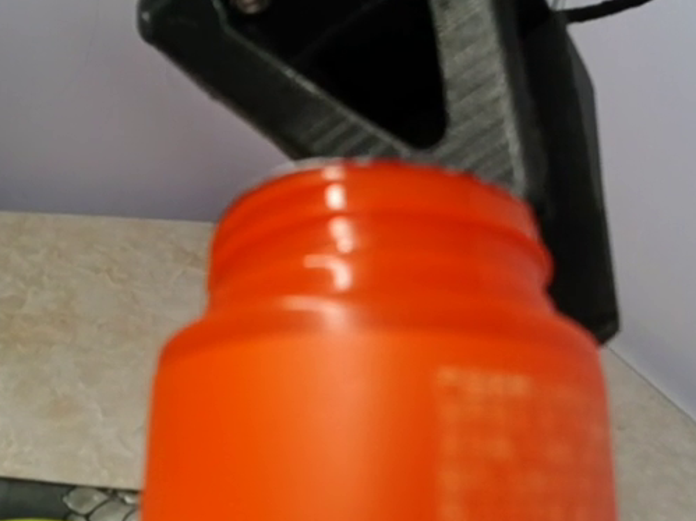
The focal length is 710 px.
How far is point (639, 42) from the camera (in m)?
0.74
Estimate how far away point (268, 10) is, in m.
0.12
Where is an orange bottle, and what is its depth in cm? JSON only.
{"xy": [380, 426], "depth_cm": 5.4}
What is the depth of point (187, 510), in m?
0.06
